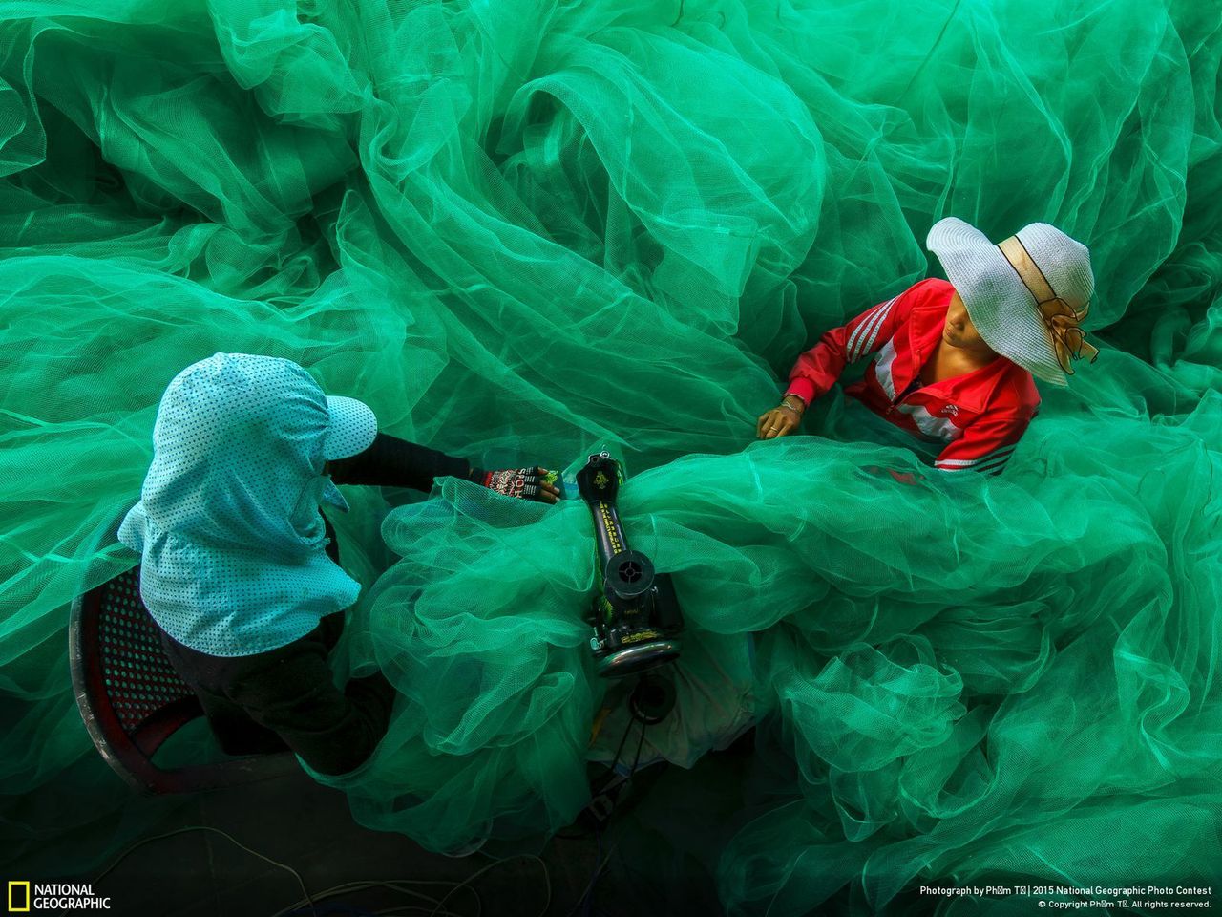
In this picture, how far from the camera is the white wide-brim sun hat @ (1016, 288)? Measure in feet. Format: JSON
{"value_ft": 6.7}

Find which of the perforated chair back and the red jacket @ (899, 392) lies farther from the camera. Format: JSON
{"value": "red jacket"}

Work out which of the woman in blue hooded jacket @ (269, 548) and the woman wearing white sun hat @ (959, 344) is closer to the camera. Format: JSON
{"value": "woman in blue hooded jacket"}

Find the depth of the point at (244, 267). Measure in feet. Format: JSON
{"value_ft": 7.1}

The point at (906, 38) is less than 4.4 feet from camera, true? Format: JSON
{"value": false}

